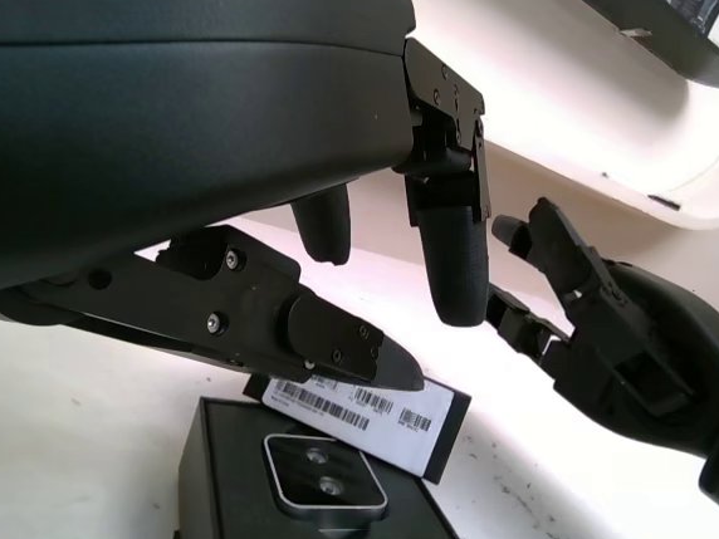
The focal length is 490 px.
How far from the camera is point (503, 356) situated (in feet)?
1.61

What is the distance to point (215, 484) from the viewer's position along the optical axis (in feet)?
0.50

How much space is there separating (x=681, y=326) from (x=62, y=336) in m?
0.30

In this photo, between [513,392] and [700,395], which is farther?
[513,392]

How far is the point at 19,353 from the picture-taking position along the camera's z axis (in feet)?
0.78

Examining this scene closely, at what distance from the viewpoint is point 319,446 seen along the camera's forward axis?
0.19 m

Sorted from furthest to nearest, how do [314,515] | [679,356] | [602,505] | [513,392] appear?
[513,392], [602,505], [679,356], [314,515]

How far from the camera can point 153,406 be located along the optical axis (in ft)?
0.78

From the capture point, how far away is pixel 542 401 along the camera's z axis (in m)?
0.42

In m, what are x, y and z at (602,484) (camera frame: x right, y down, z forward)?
(0.161, 0.143, 0.322)

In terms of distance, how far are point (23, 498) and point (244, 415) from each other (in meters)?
0.08

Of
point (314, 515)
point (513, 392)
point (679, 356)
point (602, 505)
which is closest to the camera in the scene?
point (314, 515)

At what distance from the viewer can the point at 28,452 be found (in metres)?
0.19

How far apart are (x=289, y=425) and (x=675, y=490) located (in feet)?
1.04

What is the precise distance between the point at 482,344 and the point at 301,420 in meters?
0.33

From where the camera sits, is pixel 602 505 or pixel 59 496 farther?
pixel 602 505

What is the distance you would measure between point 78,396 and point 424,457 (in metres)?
0.16

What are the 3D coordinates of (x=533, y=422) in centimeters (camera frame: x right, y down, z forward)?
(13.2, 11.6, 37.1)

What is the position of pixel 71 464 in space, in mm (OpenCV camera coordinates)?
(-111, 75, 191)

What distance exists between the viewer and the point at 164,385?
0.844 ft

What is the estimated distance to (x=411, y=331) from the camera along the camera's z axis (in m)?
0.47

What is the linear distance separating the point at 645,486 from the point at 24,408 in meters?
0.38

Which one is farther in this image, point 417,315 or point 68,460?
point 417,315
